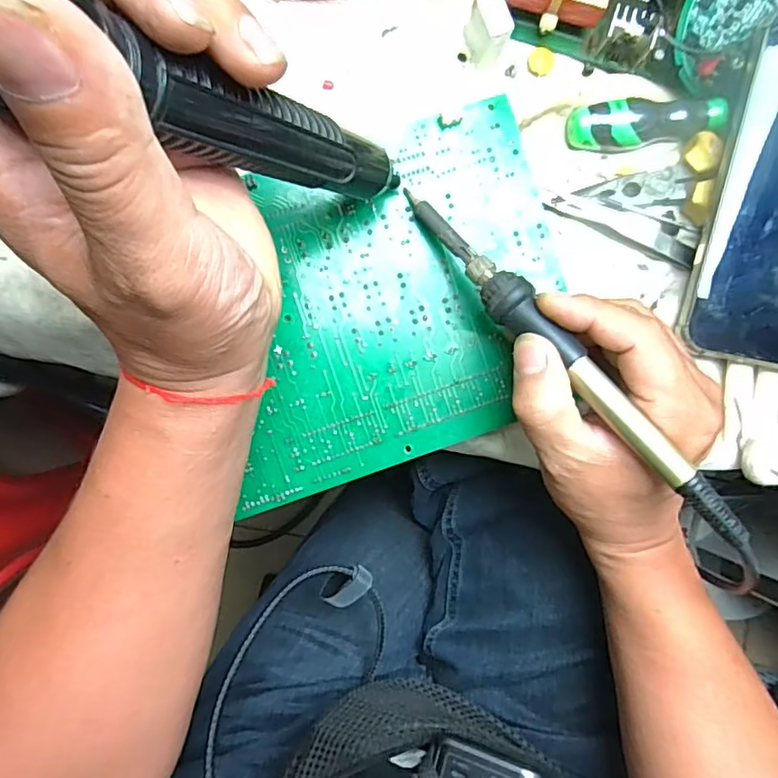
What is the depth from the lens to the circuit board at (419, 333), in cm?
28.5
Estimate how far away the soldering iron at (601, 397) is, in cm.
24.6
